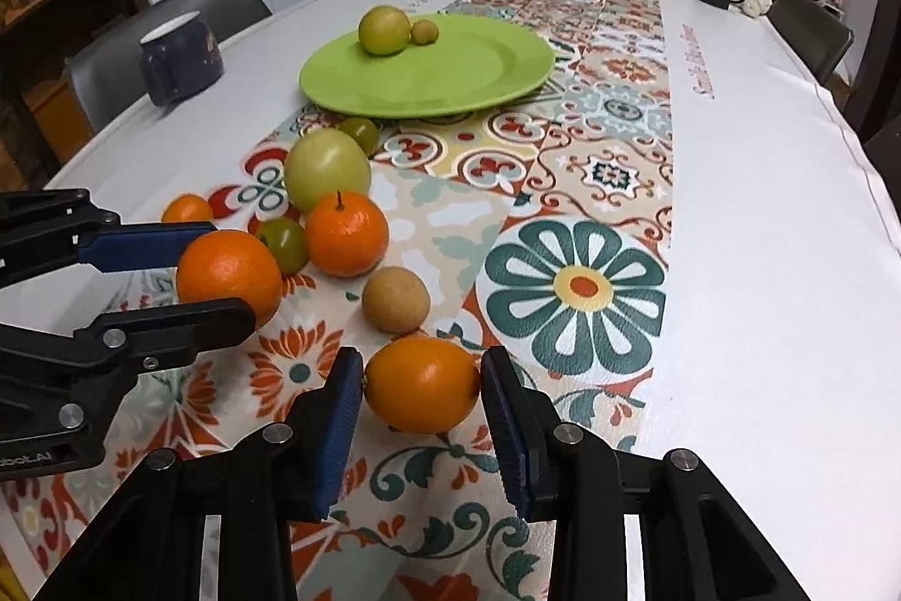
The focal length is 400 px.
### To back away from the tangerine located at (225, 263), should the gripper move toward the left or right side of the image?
right

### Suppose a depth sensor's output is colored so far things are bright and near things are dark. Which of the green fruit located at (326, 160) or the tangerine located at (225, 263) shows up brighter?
the green fruit

